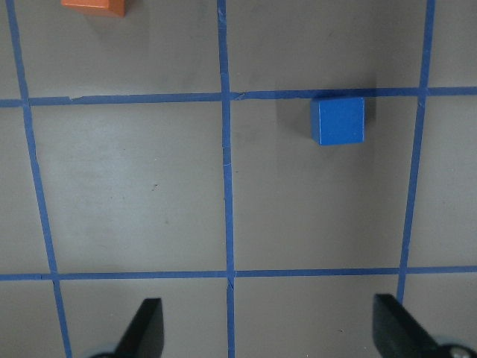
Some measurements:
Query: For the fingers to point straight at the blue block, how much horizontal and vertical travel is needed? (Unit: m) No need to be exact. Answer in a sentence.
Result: Translate 0.09 m to the right and 0.10 m up.
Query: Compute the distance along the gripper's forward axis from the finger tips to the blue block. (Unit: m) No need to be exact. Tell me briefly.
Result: Around 0.23 m forward.
